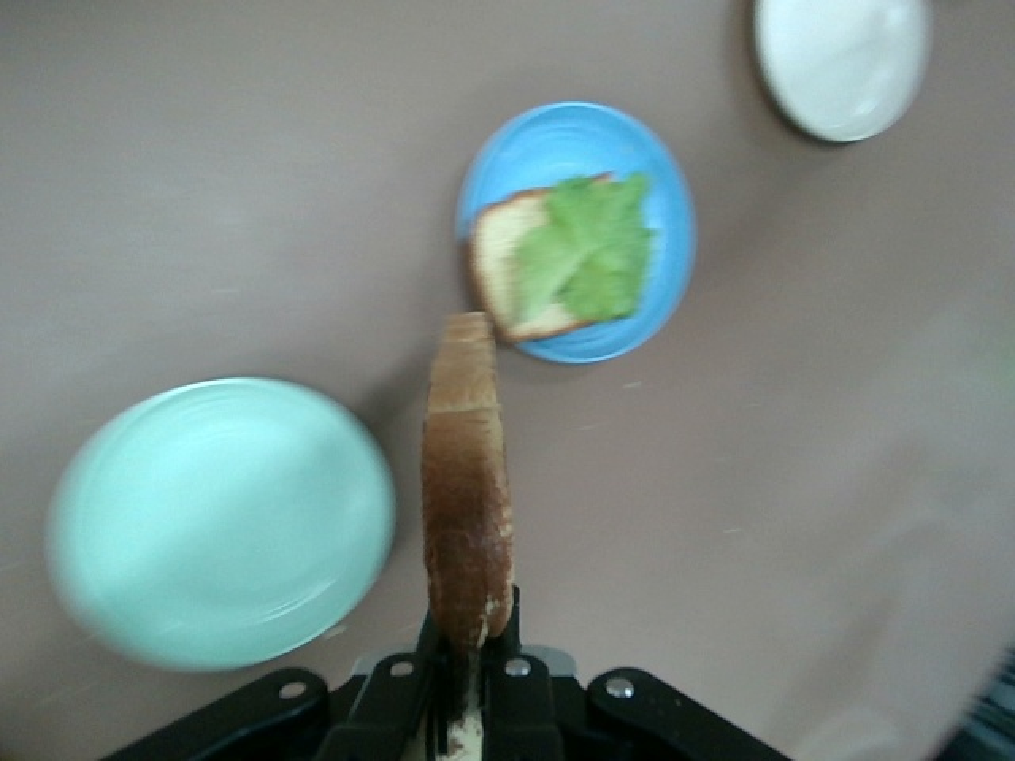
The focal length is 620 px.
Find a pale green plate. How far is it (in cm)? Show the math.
Pixel: (216, 516)
Opposite edges: (177, 387), (262, 661)
Apparent span = sqrt((262 - 177)^2 + (661 - 387)^2) = 287 px
True span ≈ 20.5 cm
Depth = focal length * true span / apparent span = 620 * 20.5 / 287 = 44.3 cm
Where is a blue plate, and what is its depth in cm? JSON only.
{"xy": [651, 157], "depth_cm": 50.0}
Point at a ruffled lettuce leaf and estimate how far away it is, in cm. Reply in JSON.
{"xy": [587, 246], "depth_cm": 44.8}
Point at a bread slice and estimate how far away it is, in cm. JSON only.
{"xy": [495, 268], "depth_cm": 43.7}
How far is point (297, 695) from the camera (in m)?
0.107
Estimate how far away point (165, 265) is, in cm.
40.8
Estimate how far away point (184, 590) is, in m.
0.421
